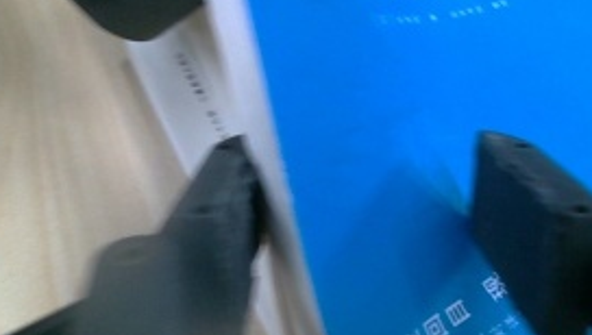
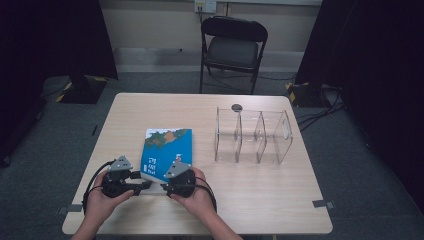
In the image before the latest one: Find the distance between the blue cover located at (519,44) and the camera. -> ~140 millimeters
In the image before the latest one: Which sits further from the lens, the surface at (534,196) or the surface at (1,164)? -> The surface at (1,164)
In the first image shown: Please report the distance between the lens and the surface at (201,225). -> ~69 millimeters
